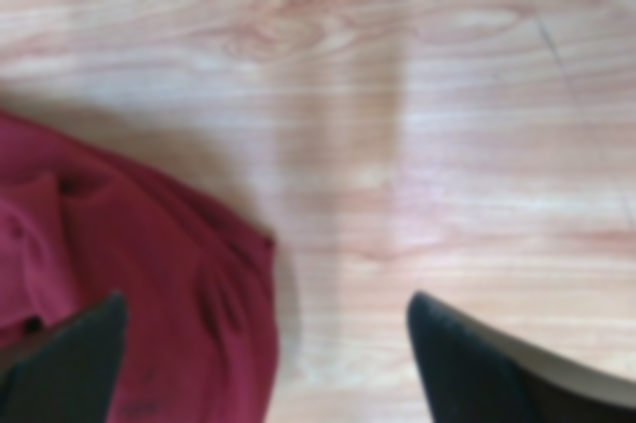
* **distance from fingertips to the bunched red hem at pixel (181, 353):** 0.07 m
